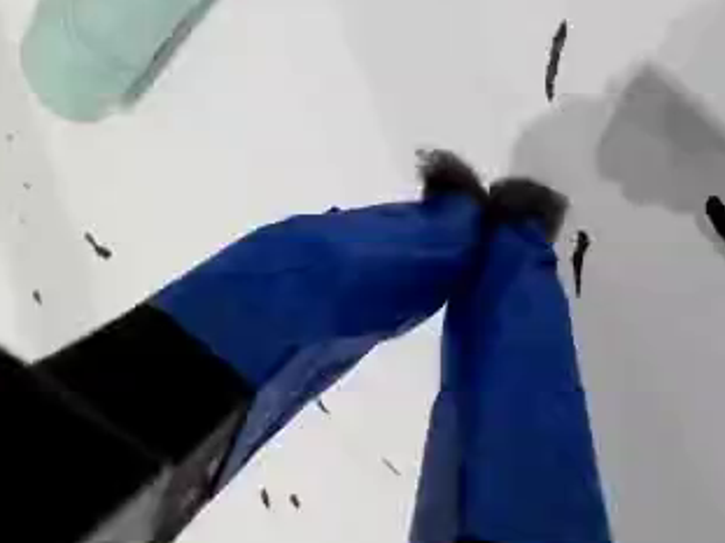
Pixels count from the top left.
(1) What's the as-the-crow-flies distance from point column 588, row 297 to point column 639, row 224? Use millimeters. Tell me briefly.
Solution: ~13 millimetres
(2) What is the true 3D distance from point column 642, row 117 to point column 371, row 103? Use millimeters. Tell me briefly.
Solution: That's roughly 53 millimetres.
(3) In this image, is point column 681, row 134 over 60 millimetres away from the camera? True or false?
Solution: true
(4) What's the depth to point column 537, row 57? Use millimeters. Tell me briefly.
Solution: It's roughly 154 millimetres from the lens.
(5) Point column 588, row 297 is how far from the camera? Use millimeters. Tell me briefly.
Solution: Close to 151 millimetres.
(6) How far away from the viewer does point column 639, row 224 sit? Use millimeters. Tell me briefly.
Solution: Looks like 145 millimetres.
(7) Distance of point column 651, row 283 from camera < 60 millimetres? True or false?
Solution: false
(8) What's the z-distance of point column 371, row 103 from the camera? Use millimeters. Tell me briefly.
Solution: It's 183 millimetres away.
